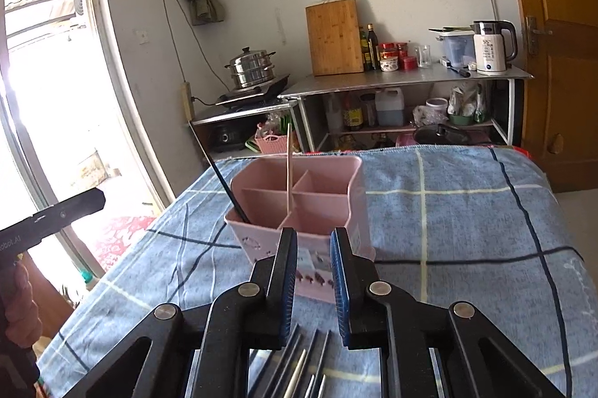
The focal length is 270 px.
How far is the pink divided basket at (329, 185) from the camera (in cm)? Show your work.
Actual size ≈ 17.1 cm
Edge pixels: (296, 156), (302, 295)
Size in pixels = √((302 − 296)² + (295 − 156)²) = 139 px
Depth = focal length × actual size ÷ size in pixels = 270 × 17.1 ÷ 139 = 33.2 cm
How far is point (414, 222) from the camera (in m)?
0.368
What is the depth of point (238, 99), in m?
1.354
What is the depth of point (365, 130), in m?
1.551
